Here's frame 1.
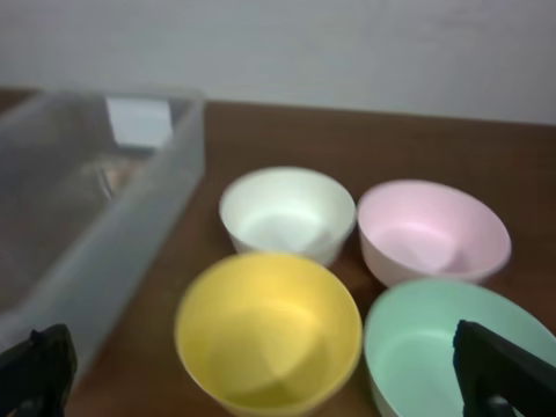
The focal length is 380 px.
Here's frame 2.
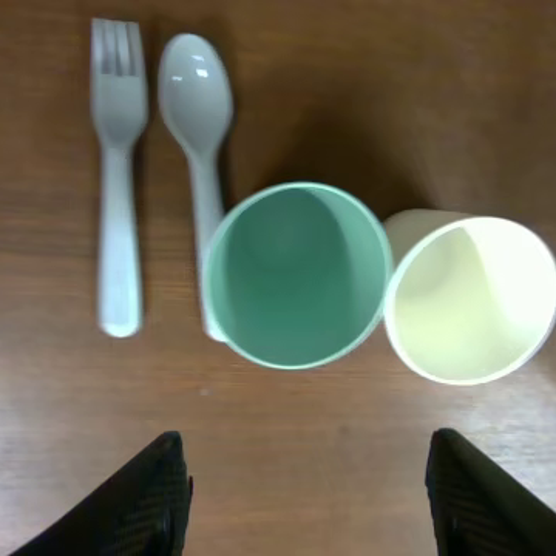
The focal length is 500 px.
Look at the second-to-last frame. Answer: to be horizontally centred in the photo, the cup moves left.
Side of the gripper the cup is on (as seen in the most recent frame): right
